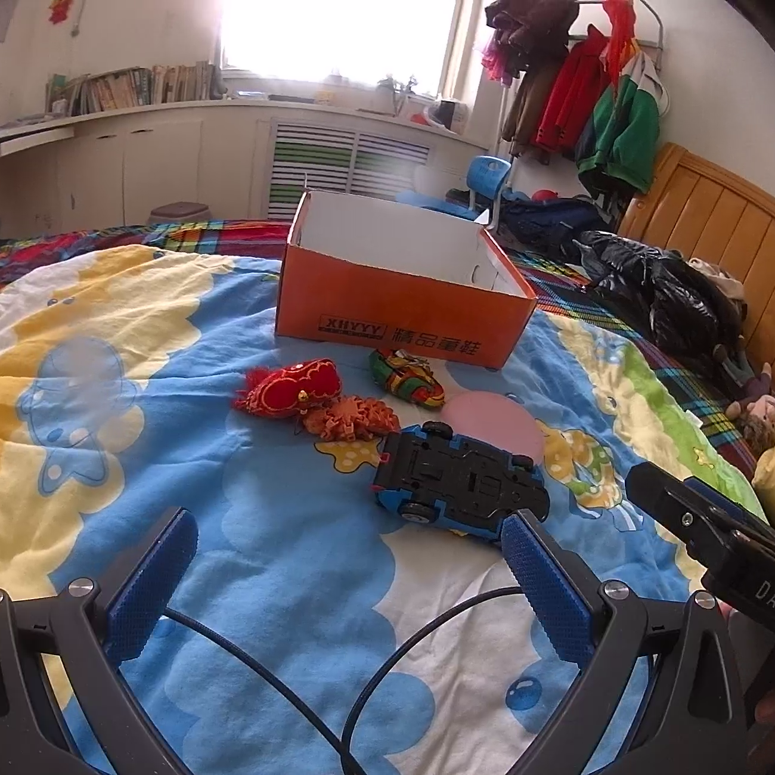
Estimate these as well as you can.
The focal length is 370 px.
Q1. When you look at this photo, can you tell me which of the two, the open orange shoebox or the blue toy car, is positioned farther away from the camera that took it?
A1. open orange shoebox

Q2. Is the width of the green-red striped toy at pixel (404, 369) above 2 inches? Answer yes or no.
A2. No

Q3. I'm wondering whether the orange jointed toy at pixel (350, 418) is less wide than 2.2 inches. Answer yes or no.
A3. Yes

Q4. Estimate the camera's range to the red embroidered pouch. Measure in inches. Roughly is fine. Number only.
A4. 9

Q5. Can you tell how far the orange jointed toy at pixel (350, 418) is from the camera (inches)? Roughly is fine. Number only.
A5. 10

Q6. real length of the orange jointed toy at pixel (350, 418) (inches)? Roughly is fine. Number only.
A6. 3

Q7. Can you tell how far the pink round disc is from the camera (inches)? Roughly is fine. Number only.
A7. 11

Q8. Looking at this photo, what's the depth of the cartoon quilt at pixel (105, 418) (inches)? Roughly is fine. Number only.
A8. 8

